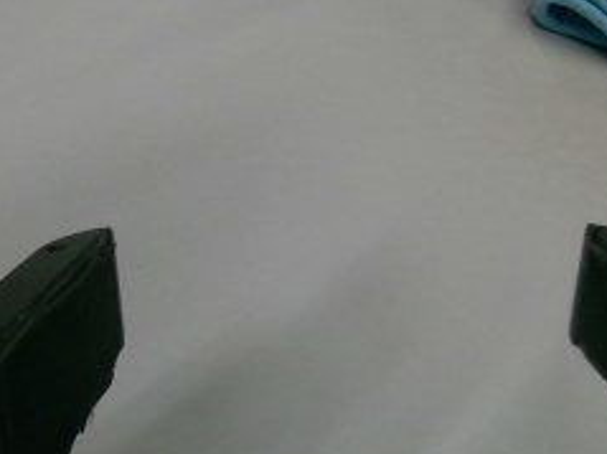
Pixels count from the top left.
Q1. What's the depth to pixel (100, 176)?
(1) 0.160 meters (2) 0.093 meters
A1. (1) 0.160 meters

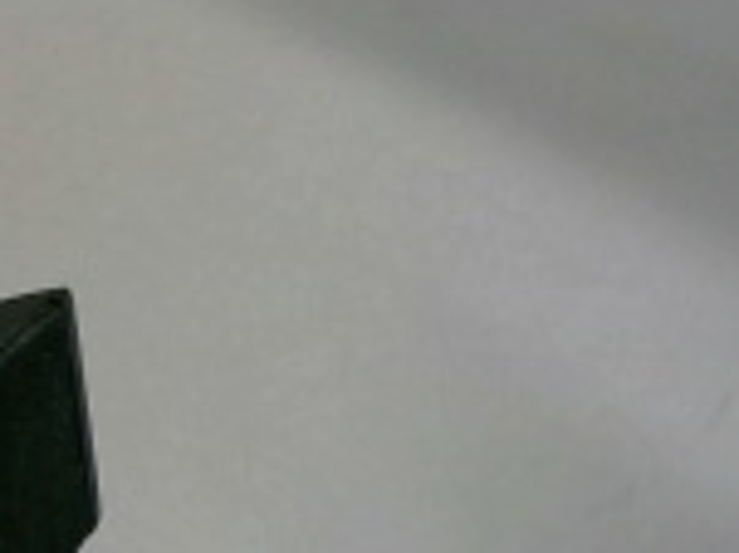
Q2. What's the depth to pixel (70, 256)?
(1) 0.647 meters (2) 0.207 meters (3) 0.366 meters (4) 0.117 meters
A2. (2) 0.207 meters

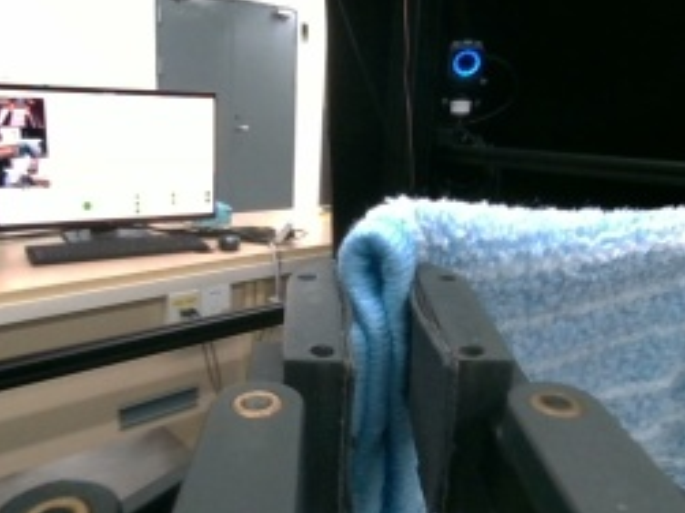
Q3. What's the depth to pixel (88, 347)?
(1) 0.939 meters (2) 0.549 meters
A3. (1) 0.939 meters

